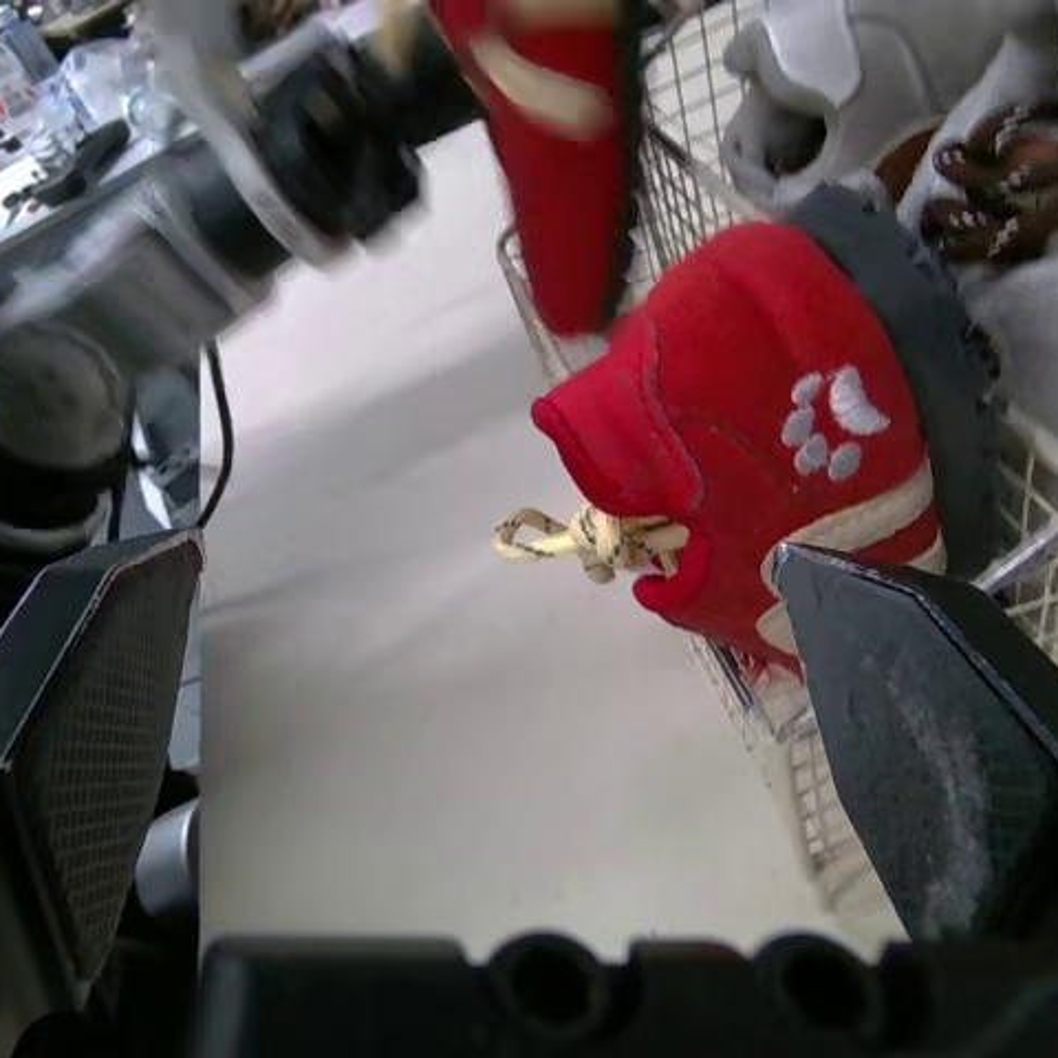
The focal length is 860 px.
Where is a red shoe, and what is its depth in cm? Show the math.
Position in the image: (741, 417)
Endpoints: (651, 517), (895, 359)
Size in pixels = √((895 − 651)² + (517 − 359)²) = 291 px
Physical size ≈ 4.9 cm
Distance = focal length × physical size ÷ size in pixels = 860 × 4.9 ÷ 291 = 14.5 cm
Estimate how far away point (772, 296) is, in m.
0.146
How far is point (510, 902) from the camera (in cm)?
27.2
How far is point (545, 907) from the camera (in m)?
0.266
